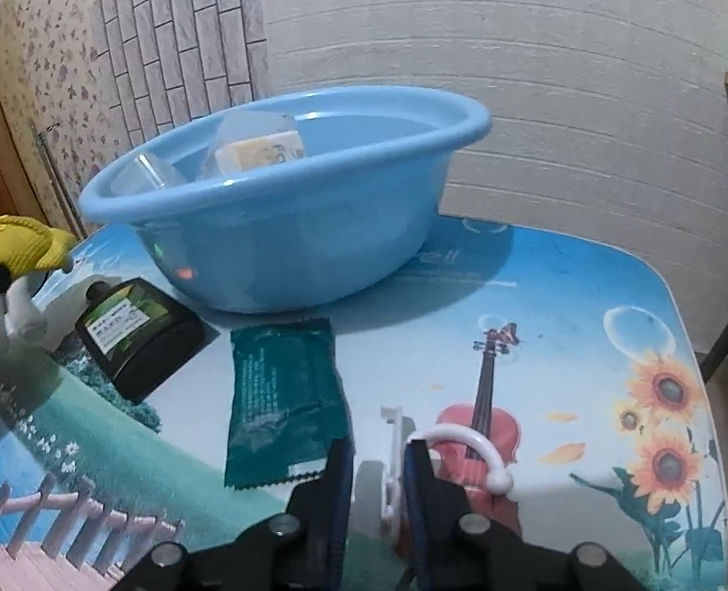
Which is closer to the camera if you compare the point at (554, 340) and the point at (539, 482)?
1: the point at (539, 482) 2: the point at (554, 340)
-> 1: the point at (539, 482)
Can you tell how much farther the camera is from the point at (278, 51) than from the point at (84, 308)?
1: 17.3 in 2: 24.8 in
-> 1: 17.3 in
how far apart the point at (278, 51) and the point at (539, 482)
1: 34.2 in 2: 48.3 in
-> 1: 34.2 in
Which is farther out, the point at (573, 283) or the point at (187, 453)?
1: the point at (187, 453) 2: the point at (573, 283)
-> 2: the point at (573, 283)
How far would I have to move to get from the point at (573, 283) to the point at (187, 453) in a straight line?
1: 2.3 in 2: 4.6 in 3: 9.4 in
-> 3: 9.4 in
